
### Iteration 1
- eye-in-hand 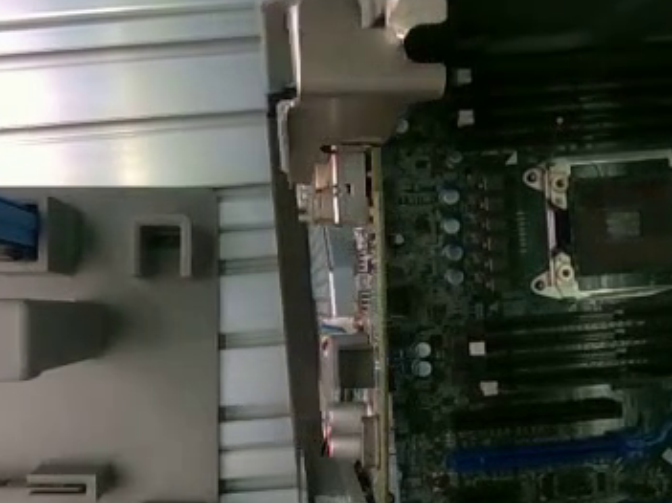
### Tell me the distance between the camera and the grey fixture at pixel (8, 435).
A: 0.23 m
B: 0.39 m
B: 0.39 m


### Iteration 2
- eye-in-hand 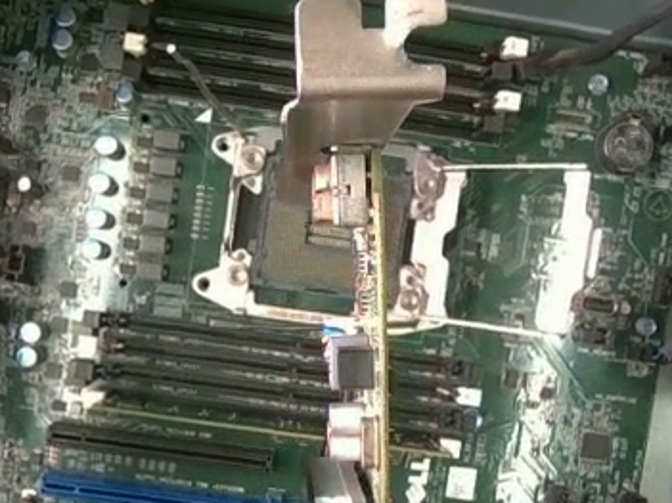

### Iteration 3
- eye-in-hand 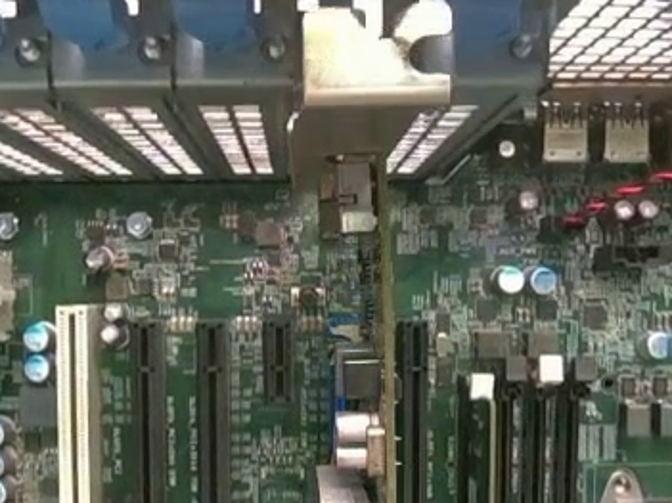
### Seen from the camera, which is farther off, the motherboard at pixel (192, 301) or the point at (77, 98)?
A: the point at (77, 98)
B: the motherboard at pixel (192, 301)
B: the motherboard at pixel (192, 301)


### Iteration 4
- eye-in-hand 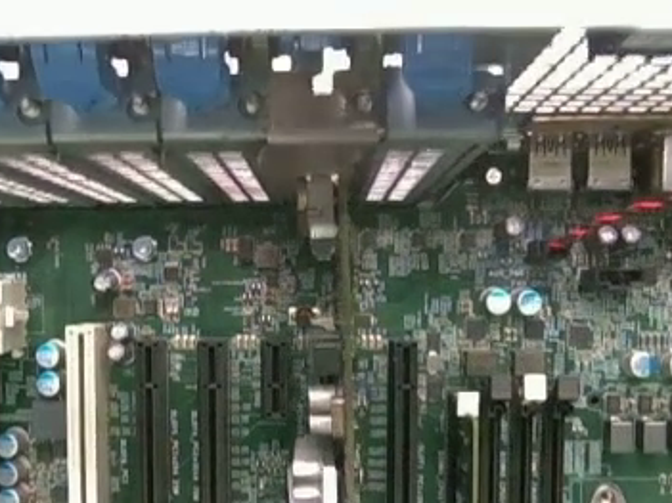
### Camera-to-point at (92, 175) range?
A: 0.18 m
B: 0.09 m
A: 0.18 m

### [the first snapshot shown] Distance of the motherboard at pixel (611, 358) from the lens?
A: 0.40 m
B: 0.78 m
A: 0.40 m

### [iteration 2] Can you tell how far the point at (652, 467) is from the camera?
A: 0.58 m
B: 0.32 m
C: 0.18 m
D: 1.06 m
B: 0.32 m

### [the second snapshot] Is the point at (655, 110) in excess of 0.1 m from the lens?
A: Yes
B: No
A: Yes

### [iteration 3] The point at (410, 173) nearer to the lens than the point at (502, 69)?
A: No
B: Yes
A: No

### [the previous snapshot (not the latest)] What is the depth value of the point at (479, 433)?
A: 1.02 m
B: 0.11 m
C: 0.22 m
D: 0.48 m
C: 0.22 m

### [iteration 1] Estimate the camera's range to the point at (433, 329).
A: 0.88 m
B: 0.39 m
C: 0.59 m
B: 0.39 m

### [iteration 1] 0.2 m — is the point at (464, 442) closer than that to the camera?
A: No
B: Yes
A: No

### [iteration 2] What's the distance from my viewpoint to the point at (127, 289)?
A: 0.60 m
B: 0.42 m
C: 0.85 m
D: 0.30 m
D: 0.30 m

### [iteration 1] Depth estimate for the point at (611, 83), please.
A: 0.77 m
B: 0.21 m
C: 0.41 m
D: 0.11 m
C: 0.41 m

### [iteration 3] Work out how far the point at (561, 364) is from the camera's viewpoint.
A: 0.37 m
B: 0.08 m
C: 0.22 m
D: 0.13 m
C: 0.22 m

